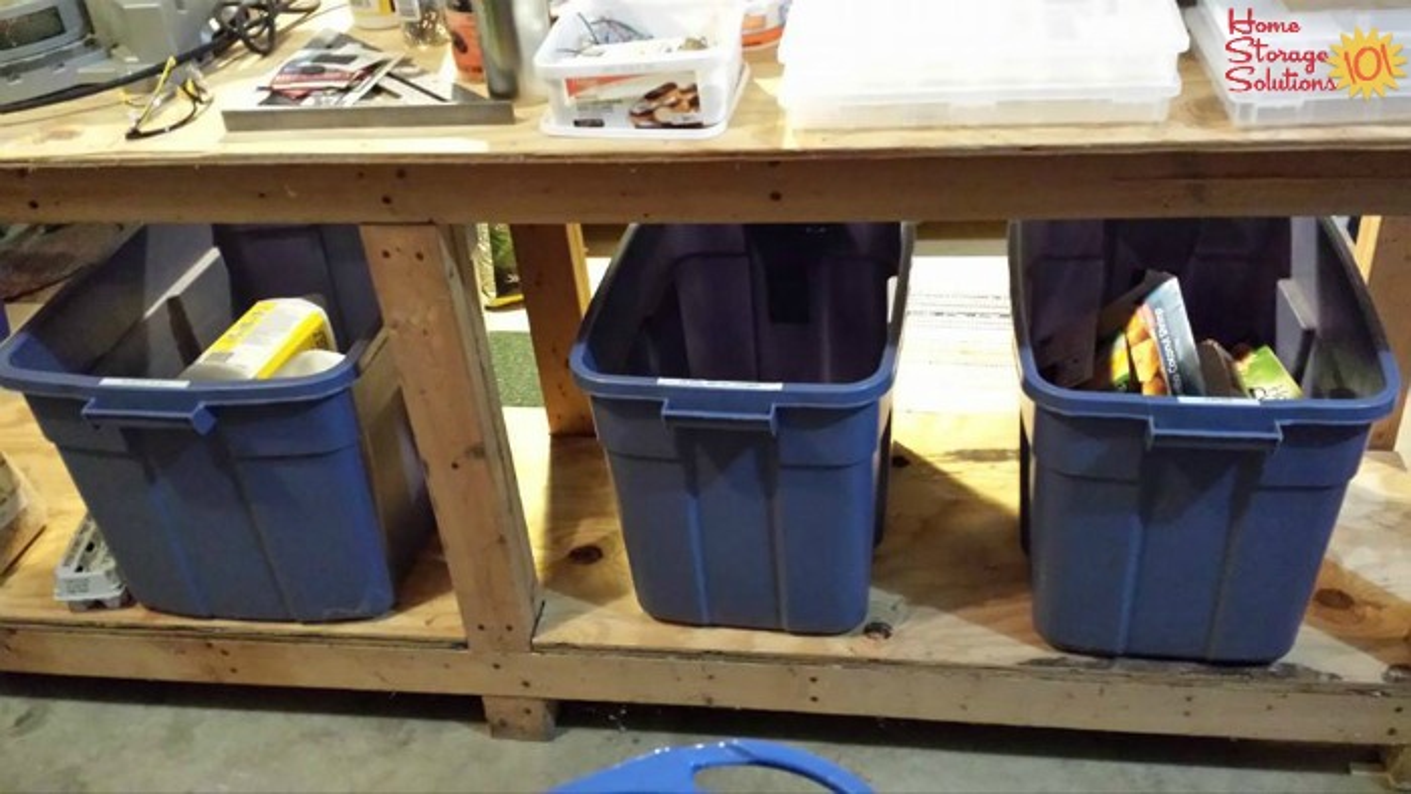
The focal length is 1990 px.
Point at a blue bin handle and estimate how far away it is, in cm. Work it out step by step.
Location: (150, 418)
Endpoints: (81, 412), (214, 422)
Apparent size = sqrt((214 - 81)**2 + (422 - 412)**2) = 133 px
True size ~ 15.2 cm
Distance = focal length * true size / apparent size = 1990 * 15.2 / 133 = 227.4 cm
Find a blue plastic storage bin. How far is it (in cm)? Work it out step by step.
Location: (1192, 464)
Endpoints: (1151, 653), (1236, 222)
Apparent size = sqrt((1236 - 1151)**2 + (653 - 222)**2) = 439 px
True size ~ 49.3 cm
Distance = focal length * true size / apparent size = 1990 * 49.3 / 439 = 223.5 cm
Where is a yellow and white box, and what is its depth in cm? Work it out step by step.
Location: (265, 341)
Endpoints: (182, 377), (327, 315)
Apparent size = sqrt((327 - 182)**2 + (377 - 315)**2) = 158 px
True size ~ 19.4 cm
Distance = focal length * true size / apparent size = 1990 * 19.4 / 158 = 244.3 cm
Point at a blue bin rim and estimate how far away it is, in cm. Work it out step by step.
Location: (1210, 408)
Endpoints: (1020, 367), (1399, 383)
Apparent size = sqrt((1399 - 1020)**2 + (383 - 367)**2) = 379 px
True size ~ 39.7 cm
Distance = focal length * true size / apparent size = 1990 * 39.7 / 379 = 208.5 cm
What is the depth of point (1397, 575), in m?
2.404
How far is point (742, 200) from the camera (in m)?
2.058
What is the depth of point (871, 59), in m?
2.018
